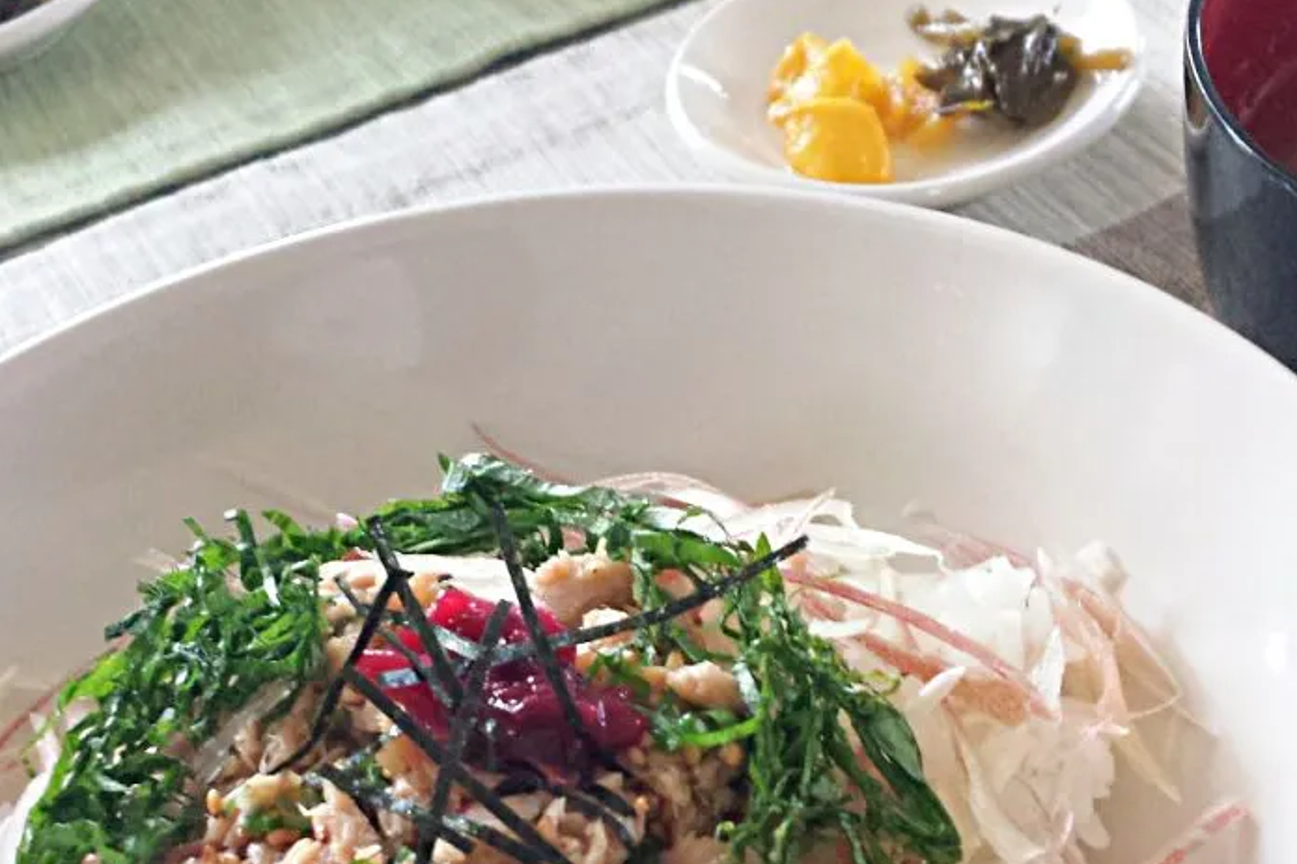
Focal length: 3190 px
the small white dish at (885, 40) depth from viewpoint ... 59.8 cm
